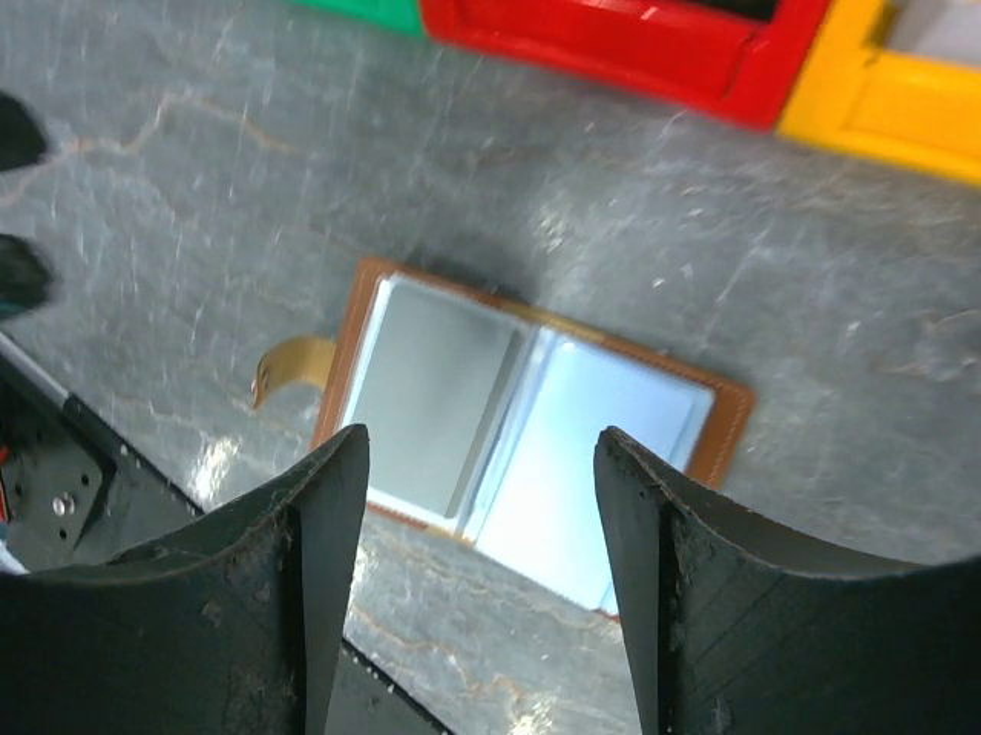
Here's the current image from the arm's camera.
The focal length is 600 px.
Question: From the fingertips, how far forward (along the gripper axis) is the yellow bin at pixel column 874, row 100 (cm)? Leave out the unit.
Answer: 6.9

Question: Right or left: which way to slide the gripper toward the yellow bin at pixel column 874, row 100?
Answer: right

